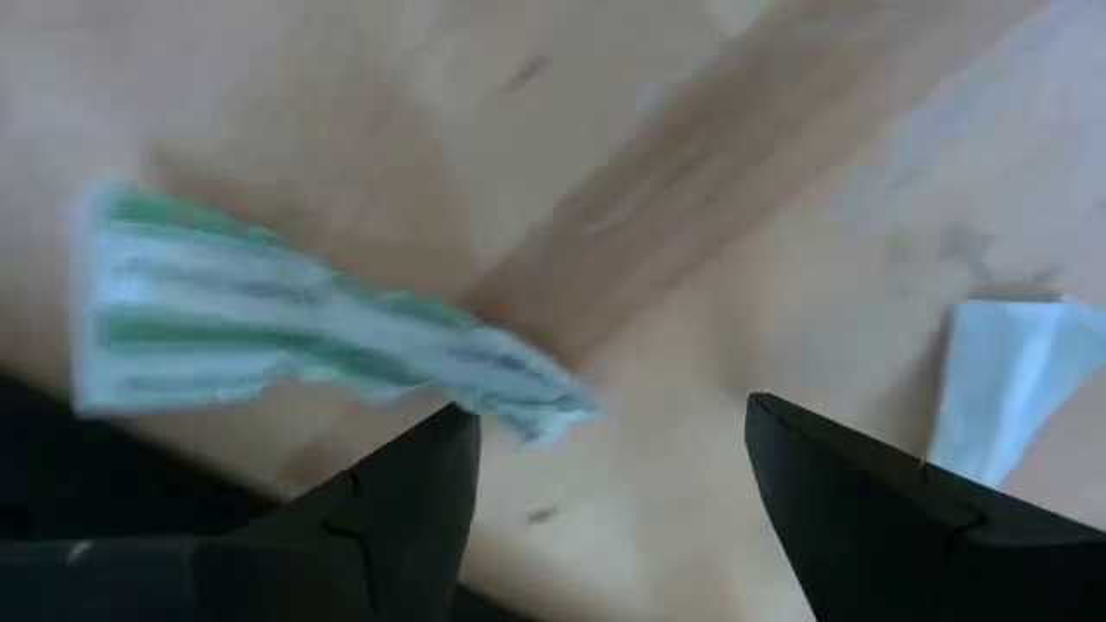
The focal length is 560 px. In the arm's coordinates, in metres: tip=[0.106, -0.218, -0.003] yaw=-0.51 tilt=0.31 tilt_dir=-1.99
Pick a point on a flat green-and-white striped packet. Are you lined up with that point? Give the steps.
Flat green-and-white striped packet: pixel (296, 337)
Going straight down, the gripper lands at: (607, 402)
Offset right in the image ~ -0.055 m
Offset up in the image ~ 0.022 m
Image right, in the arm's axes = (cos(yaw), sin(yaw)) = (cos(-0.51), sin(-0.51)) = (0.873, -0.488)
Image up, in the arm's axes = (-sin(yaw), cos(yaw)) = (0.488, 0.873)
Move = offset right * image right + offset up * image up = -0.055 * (0.873, -0.488) + 0.022 * (0.488, 0.873) = (-0.037, 0.046) m
New position = tip + move = (0.106, -0.218) + (-0.037, 0.046) = (0.069, -0.172) m
Distance to move = sqrt((-0.037)**2 + 0.046**2) = 0.059 m
Lined up (within 0.02 m)? 0.059 >= 0.02, so no
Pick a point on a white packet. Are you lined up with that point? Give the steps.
White packet: pixel (1011, 370)
Going straight down, the gripper lands at: (607, 402)
Offset right in the image ~ 0.079 m
Offset up in the image ~ 0.008 m
Image right, in the arm's axes = (cos(yaw), sin(yaw)) = (cos(-0.51), sin(-0.51)) = (0.873, -0.488)
Image up, in the arm's axes = (-sin(yaw), cos(yaw)) = (0.488, 0.873)
Move = offset right * image right + offset up * image up = 0.079 * (0.873, -0.488) + 0.008 * (0.488, 0.873) = (0.073, -0.032) m
New position = tip + move = (0.106, -0.218) + (0.073, -0.032) = (0.179, -0.250) m
Distance to move = sqrt(0.073**2 + (-0.032)**2) = 0.080 m
Lined up (within 0.02 m)? 0.080 >= 0.02, so no
